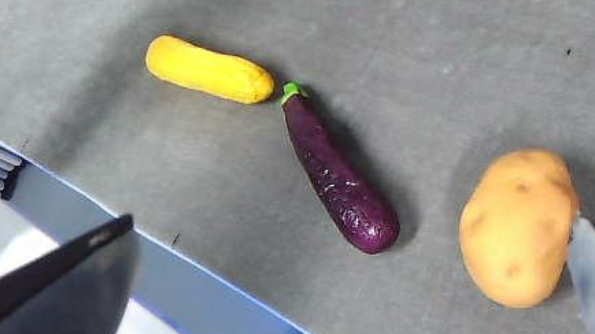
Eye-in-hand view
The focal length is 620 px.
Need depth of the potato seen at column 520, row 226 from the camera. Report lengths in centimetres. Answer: approx. 34.3 centimetres
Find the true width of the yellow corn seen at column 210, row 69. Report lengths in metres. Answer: approx. 0.035 metres
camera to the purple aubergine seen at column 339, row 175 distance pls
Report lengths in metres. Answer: approx. 0.422 metres
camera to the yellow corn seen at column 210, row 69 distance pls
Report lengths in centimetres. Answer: approx. 51.6 centimetres
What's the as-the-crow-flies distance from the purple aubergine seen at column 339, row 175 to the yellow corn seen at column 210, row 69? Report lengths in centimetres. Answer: approx. 16.5 centimetres
